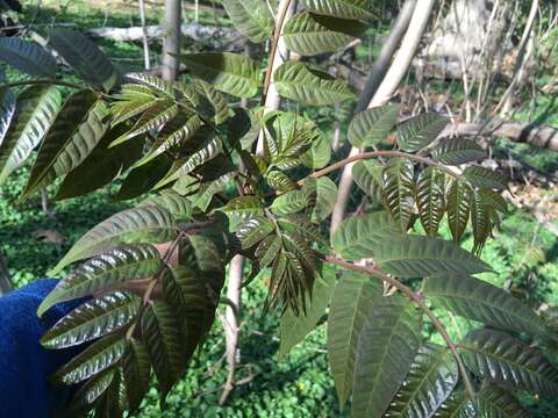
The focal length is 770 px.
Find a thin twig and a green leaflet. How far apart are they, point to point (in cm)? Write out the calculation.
Thin twig: pixel (417, 303), depth: about 44.2 cm
Green leaflet: pixel (348, 326), depth: about 44.6 cm
Difference across the image: about 4.2 cm
Depth difference = 44.6 - 44.2 = 0.4 cm
Total distance = sqrt(difference across the image^2 + depth difference^2) = sqrt(4.2^2 + 0.4^2) = 4.2 cm
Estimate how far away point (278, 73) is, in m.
0.567
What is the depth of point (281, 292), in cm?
45.5
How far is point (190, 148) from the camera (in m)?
0.483
